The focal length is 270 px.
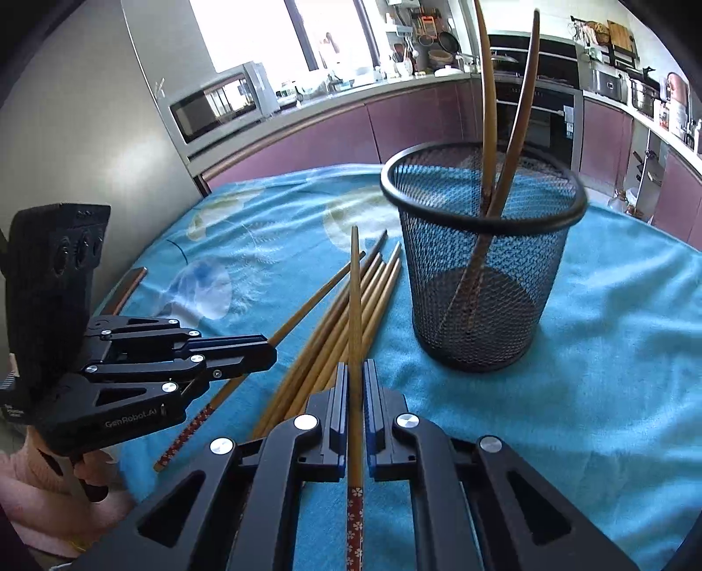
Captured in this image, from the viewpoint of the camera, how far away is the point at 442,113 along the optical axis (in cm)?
133.6

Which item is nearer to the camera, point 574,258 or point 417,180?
point 417,180

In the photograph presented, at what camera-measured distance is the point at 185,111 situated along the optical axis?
581 millimetres

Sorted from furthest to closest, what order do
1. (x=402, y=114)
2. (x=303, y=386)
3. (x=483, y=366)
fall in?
(x=402, y=114), (x=303, y=386), (x=483, y=366)

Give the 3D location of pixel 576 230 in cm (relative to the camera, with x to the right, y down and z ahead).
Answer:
(21.0, -6.8, 18.0)

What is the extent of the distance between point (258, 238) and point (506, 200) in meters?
0.27

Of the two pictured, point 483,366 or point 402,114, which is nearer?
point 483,366

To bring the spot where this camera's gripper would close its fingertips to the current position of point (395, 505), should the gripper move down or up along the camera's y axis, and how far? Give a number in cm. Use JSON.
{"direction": "down", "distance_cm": 5.9}

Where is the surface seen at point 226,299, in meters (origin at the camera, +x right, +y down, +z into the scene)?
(-0.121, -0.004, 0.239)

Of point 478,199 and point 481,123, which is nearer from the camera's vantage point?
point 478,199

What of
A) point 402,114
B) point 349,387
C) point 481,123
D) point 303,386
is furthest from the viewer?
point 481,123

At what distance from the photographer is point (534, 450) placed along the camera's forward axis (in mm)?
96

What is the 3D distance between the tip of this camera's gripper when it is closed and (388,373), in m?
0.03

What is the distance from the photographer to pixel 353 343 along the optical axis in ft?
0.42

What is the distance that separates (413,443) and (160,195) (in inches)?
25.29

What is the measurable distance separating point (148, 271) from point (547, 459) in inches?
20.60

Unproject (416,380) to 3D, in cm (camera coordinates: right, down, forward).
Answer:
(3.5, 4.2, 14.3)

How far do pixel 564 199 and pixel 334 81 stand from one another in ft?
5.58

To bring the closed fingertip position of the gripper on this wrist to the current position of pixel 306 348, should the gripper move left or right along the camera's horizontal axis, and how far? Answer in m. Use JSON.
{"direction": "left", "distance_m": 0.031}

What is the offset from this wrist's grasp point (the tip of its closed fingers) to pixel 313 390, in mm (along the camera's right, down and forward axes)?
(-24, 14, 22)

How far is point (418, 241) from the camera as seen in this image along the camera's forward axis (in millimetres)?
102

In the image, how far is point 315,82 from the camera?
113.0 cm

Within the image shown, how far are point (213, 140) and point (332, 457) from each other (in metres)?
1.00

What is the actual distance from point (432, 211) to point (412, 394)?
98 mm

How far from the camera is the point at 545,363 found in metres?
0.12

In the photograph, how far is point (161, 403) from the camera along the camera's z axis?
0.09 meters

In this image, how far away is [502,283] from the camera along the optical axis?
9.0 cm
